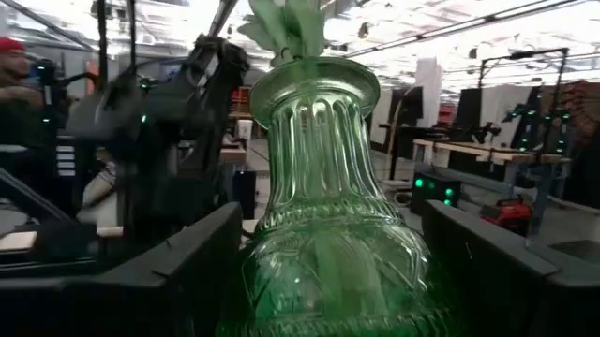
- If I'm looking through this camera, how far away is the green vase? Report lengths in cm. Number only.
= 7.2
